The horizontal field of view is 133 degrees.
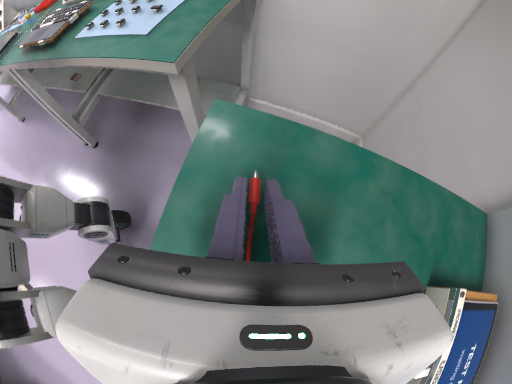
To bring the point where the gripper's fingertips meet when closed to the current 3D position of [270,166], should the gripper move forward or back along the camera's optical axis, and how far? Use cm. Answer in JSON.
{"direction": "forward", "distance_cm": 3.4}

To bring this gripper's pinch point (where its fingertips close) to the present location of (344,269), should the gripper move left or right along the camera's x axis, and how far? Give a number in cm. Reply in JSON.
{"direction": "right", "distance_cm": 3.4}

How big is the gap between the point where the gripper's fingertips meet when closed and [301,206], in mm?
57

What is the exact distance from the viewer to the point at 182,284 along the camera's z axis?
2.47 inches

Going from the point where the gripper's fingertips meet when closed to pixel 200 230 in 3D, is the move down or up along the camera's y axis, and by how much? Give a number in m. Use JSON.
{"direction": "down", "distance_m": 0.041}

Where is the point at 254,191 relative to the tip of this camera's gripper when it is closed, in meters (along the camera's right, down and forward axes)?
(-0.001, 0.001, 0.014)

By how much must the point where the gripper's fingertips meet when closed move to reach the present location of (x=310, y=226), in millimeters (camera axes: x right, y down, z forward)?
(58, 39, 19)

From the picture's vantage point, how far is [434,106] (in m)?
0.51

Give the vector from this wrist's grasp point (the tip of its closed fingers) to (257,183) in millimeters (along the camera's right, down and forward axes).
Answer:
(2, -7, 17)

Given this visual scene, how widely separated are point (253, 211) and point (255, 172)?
0.137ft

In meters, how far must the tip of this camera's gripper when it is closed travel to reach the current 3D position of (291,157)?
0.07

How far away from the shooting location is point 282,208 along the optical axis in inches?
5.76

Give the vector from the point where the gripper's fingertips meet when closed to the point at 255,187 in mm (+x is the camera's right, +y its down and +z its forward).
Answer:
(0, -3, 15)

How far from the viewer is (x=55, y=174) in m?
1.00

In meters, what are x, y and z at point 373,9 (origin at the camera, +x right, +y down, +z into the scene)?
(0.373, -0.580, 0.456)

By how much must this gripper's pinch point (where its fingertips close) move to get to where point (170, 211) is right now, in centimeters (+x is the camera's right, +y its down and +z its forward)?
(-9.0, 2.2, 1.2)

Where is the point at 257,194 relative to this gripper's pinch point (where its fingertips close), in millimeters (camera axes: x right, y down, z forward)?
(2, 4, 14)

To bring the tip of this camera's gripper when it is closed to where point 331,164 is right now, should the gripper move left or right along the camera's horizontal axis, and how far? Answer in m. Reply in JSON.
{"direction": "right", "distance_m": 0.090}
